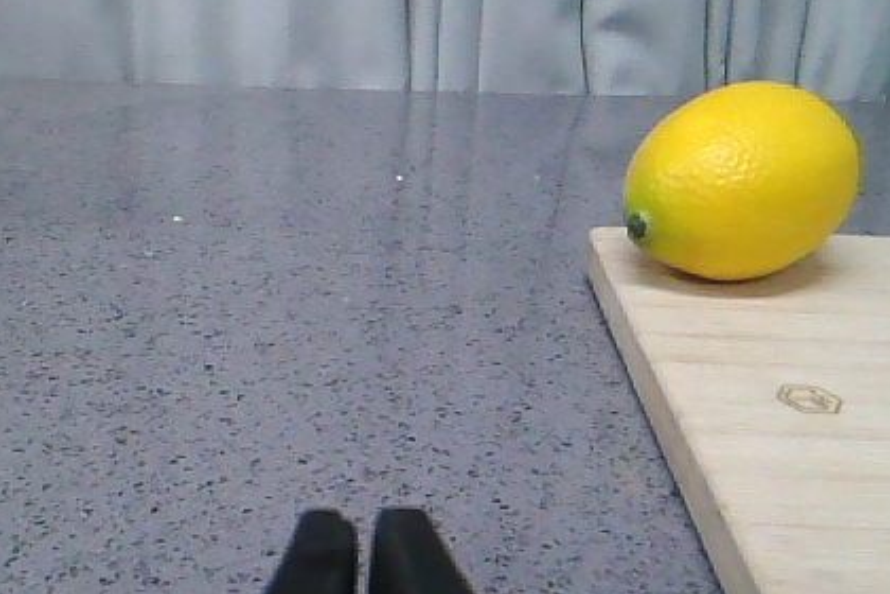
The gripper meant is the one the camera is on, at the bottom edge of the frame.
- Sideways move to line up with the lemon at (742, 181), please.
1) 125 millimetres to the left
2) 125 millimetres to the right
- 2
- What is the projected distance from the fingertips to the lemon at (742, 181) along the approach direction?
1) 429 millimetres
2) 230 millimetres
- 2
